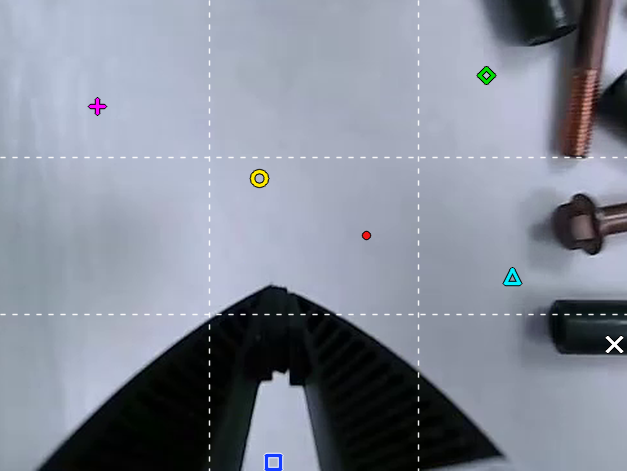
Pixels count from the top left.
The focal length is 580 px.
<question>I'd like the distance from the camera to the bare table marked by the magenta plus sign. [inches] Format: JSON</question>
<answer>{"result_in": 8.4}</answer>
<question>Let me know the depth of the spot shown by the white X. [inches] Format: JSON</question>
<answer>{"result_in": 7.3}</answer>
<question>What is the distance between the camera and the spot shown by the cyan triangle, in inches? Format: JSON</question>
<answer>{"result_in": 7.9}</answer>
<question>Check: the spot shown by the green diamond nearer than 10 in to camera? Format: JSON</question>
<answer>{"result": true}</answer>
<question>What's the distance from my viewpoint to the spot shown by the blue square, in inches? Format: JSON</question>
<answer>{"result_in": 8.1}</answer>
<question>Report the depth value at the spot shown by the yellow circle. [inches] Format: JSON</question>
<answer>{"result_in": 8.2}</answer>
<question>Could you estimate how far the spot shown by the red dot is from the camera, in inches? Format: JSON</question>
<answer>{"result_in": 8.1}</answer>
